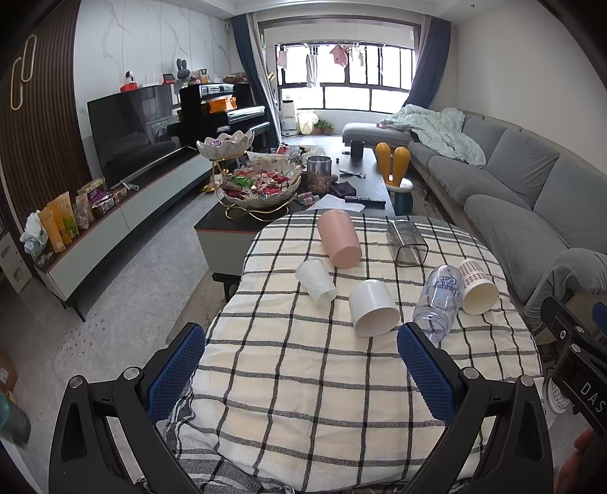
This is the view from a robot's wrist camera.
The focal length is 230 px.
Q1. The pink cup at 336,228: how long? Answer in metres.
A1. 0.121

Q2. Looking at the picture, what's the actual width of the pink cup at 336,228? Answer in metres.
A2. 0.066

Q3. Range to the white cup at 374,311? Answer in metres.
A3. 0.287

